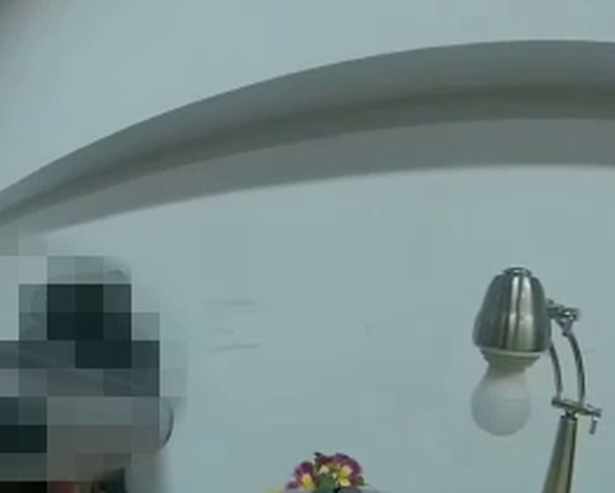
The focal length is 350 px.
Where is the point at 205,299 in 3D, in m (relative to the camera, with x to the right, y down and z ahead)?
(-0.256, 0.127, 0.867)

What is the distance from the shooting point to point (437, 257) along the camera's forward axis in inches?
25.68

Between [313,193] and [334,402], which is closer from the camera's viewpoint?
[334,402]

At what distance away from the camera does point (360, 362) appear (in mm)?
684

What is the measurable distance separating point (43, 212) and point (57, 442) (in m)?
1.545

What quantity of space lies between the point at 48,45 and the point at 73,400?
5.210 feet

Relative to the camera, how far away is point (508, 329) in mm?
222

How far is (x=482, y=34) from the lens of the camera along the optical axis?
1.692 ft

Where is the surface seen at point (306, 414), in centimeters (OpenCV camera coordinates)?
(-0.7, 36.5, 71.6)

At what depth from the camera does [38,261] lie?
1.253 m

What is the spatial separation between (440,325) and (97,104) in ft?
3.372

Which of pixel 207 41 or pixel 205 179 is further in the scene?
pixel 205 179

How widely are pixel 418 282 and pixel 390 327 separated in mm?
104

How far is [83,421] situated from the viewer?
97mm

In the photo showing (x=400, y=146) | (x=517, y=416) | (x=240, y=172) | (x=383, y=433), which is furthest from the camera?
(x=240, y=172)

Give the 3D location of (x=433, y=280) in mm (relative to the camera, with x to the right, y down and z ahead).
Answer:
(239, 61, 649)

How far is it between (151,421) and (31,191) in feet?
5.011

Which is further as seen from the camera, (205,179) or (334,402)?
(205,179)

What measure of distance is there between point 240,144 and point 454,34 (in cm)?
53.9

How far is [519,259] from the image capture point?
58.8 centimetres

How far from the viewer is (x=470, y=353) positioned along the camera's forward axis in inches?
23.58

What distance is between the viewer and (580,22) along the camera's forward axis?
451mm

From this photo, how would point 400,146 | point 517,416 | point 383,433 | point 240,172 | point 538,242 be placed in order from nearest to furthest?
point 517,416 → point 538,242 → point 383,433 → point 400,146 → point 240,172
